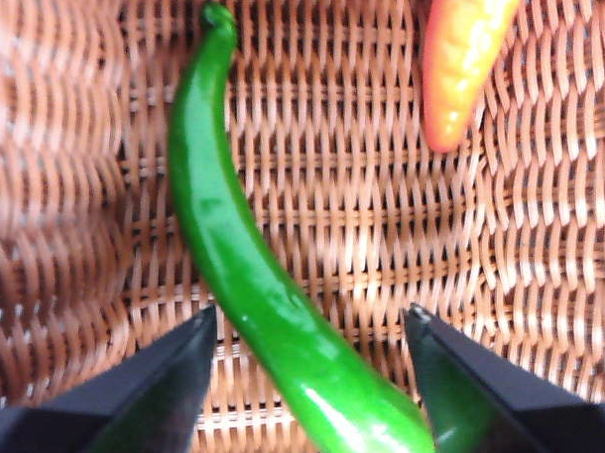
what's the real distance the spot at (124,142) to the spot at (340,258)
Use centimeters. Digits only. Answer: 8.6
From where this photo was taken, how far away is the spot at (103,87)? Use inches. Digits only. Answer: 5.8
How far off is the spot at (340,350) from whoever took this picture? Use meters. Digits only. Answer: 0.137
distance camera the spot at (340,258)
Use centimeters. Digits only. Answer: 16.8
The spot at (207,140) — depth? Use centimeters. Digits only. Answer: 14.0
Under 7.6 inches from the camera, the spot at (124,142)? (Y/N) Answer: Y
